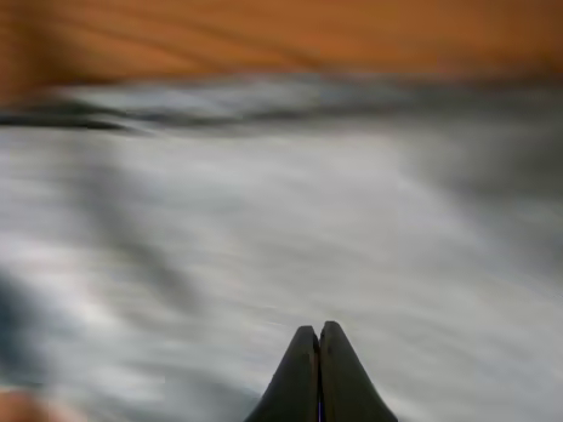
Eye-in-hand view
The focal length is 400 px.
what depth is the surface at x=90, y=72 at

26.8 centimetres

The surface at x=124, y=70 vs the surface at x=259, y=166: how much deeper into the scene is the first?

5.1 centimetres

From where this photo was taken, how far away is the surface at x=79, y=78?

27.6 centimetres

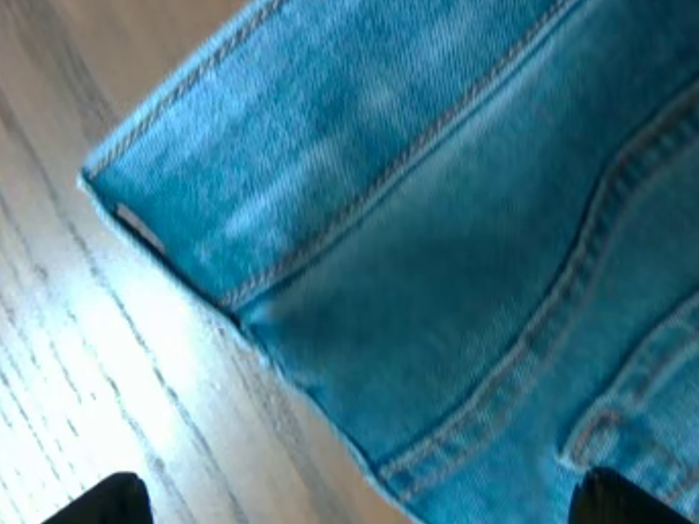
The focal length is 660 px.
what depth is the surface at x=367, y=355 at

17.1 centimetres

From where this photo was taken, how far away is the surface at x=13, y=492?

18.1 centimetres

